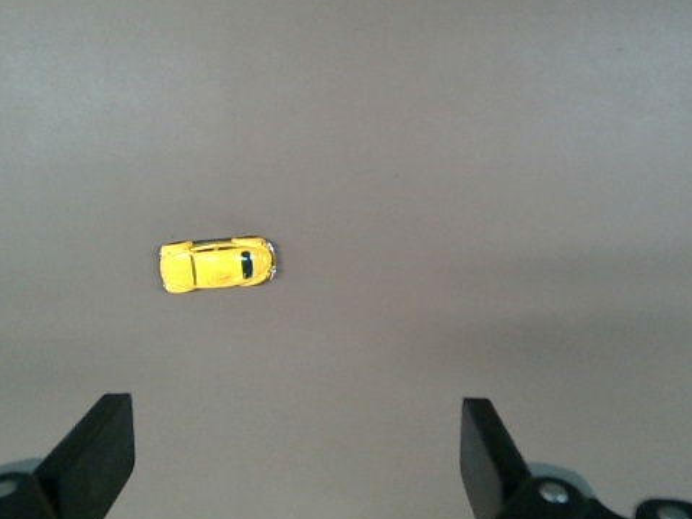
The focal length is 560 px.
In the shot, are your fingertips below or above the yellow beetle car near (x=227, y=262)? Below
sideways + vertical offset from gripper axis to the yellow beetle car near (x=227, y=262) Left by 8.7 centimetres and down by 3.2 centimetres
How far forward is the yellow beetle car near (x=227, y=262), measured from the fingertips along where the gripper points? Approx. 34.7 centimetres
